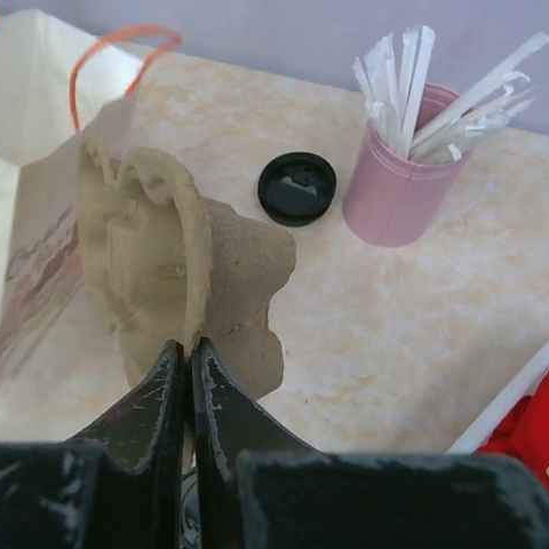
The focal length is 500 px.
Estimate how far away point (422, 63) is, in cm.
47.6
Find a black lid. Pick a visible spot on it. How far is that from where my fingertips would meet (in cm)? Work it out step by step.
Where the fingertips would meet: at (190, 346), depth ≈ 14.9 cm
Black lid: at (295, 182), depth ≈ 61.4 cm
Ahead = object depth - fingertip depth = 61.4 - 14.9 = 46.5 cm
Right of the fingertips ≈ 11.8 cm
Down from the fingertips ≈ -13.9 cm
Straight-line distance = √(ahead² + right² + down²) = √(46.5² + 11.8² + (-13.9)²) = 49.9 cm
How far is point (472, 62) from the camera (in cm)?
61.2
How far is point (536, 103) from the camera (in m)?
0.625
